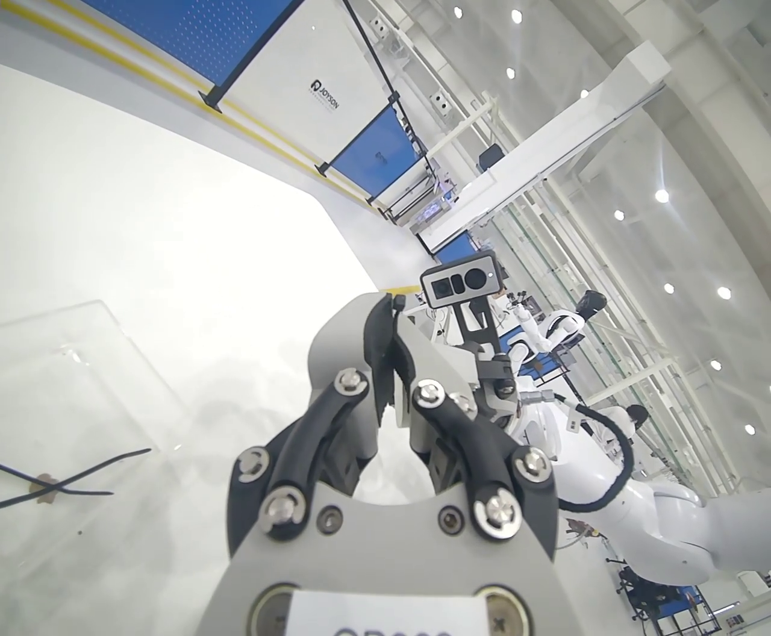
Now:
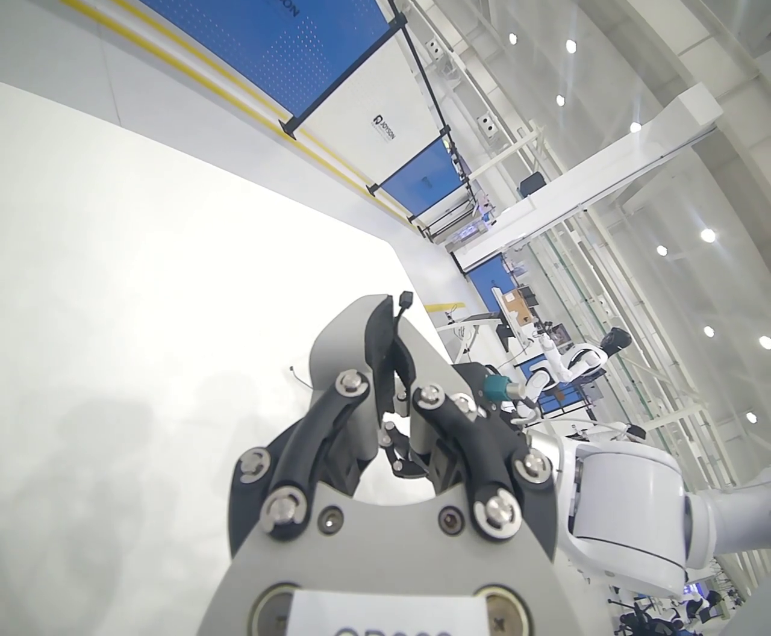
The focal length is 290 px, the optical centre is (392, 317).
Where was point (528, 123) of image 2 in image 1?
[481, 96]
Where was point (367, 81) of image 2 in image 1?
[297, 39]
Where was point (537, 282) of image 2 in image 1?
[504, 257]
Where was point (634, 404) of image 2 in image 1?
[606, 365]
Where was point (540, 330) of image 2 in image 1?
[514, 301]
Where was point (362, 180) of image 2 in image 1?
[308, 159]
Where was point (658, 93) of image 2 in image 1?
[606, 56]
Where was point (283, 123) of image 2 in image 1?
[204, 94]
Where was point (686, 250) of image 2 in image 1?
[642, 213]
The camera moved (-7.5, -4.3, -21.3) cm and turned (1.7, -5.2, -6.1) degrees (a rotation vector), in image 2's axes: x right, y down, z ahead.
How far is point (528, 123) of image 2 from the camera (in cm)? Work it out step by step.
In image 1: (481, 96)
Lens distortion: too large to triangulate
Estimated depth ≈ 487.7 cm
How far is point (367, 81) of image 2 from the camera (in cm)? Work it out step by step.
In image 1: (297, 39)
Lens distortion: too large to triangulate
Estimated depth ≈ 206.9 cm
